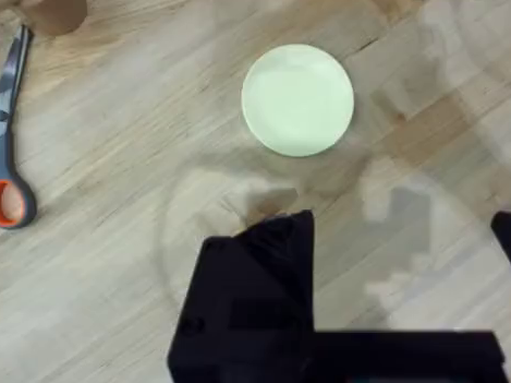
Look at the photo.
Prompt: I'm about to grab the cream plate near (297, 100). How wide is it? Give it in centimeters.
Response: Around 11.6 centimeters, I'd say.

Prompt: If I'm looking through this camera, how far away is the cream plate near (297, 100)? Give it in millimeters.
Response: Looks like 410 millimeters.

